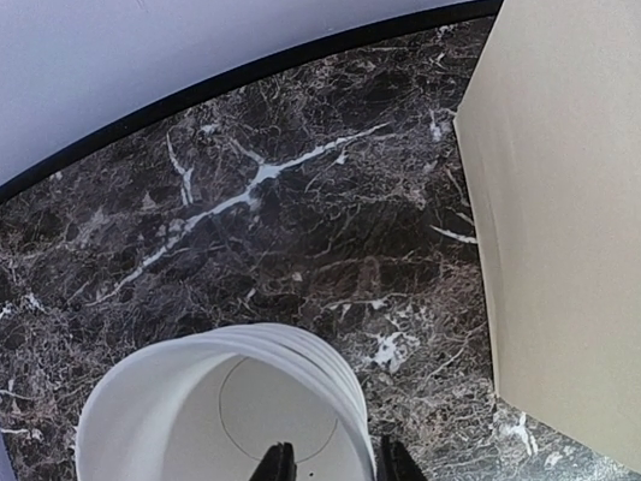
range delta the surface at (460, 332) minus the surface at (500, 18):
105 millimeters.
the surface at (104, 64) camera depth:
287 millimeters.
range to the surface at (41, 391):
307 millimeters.
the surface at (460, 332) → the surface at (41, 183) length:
403 millimeters.
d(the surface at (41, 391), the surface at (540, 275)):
407 millimeters.
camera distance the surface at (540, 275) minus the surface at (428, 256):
-114 millimeters.
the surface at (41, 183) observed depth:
346 millimeters.
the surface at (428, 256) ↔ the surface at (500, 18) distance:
171 millimeters.
